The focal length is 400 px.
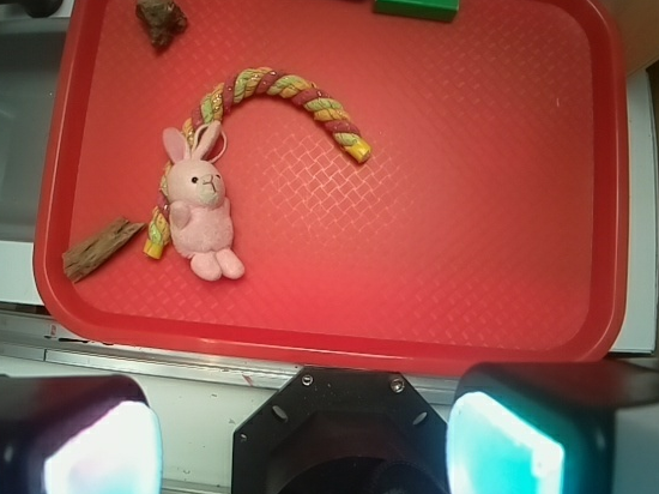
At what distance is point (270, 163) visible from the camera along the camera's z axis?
27.8 centimetres

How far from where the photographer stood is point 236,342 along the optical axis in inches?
10.21

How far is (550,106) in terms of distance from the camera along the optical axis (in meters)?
0.30

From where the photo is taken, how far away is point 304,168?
28.0cm

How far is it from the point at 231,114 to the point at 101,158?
0.10 m

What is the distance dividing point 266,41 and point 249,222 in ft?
0.44

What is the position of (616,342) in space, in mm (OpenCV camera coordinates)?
(210, 69, 289)

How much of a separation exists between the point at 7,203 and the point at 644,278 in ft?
1.60

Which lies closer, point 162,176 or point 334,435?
point 334,435

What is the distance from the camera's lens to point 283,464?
20.8 cm

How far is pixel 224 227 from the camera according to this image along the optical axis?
24.8 centimetres

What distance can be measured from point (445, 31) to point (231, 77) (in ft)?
0.53

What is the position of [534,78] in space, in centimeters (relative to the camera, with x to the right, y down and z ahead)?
(15.3, -12.5, 29.9)

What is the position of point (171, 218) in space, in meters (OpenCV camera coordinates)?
(-0.097, -0.018, 0.236)

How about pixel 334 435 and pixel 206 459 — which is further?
pixel 206 459

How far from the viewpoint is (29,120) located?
11.68 inches

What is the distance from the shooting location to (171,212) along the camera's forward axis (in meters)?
0.23

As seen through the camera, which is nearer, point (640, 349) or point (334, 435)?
point (334, 435)

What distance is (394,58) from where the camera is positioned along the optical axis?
0.29 m

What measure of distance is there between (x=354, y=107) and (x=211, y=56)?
0.11 metres

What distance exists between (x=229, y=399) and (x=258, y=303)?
70mm
